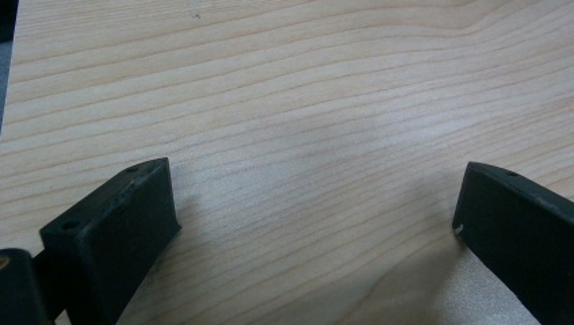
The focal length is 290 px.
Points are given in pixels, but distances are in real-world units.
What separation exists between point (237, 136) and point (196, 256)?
46 millimetres

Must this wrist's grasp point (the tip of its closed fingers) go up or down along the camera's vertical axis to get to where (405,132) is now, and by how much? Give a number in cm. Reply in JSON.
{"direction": "up", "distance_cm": 1.9}

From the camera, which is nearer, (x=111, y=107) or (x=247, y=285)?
(x=247, y=285)

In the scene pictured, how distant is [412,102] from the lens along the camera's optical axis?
0.120 meters

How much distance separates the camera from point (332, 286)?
91 mm

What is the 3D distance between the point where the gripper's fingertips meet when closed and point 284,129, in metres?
0.023

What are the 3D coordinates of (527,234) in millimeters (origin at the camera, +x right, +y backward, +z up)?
(53, -65, -16)

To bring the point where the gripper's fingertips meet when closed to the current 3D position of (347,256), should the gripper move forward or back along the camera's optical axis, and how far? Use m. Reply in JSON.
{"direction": "back", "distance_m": 0.019}

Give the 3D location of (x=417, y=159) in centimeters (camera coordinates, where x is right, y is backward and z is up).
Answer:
(4.9, -10.9, 0.1)

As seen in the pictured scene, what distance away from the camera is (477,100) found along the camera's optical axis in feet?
0.395

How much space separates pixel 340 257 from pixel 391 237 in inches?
0.74

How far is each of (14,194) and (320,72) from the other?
0.124m

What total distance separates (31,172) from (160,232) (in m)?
0.068

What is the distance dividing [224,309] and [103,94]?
0.098 metres

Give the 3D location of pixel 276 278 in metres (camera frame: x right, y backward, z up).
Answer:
(-0.003, -0.092, -0.036)

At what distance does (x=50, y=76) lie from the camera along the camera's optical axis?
0.125 m

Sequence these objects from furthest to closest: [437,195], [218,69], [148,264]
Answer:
[218,69] → [437,195] → [148,264]

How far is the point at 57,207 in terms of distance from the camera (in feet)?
0.332

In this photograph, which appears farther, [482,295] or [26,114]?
[26,114]

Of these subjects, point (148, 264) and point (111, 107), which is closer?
point (148, 264)

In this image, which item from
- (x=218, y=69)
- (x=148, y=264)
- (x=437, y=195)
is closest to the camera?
(x=148, y=264)

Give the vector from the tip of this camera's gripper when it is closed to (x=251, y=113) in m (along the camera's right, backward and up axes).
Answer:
(-0.024, -0.004, 0.027)

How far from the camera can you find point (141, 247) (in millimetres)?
70

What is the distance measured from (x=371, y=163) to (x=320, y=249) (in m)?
0.037

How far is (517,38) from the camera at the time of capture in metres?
0.135

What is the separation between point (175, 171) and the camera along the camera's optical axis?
0.107 metres

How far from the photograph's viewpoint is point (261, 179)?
10.6cm
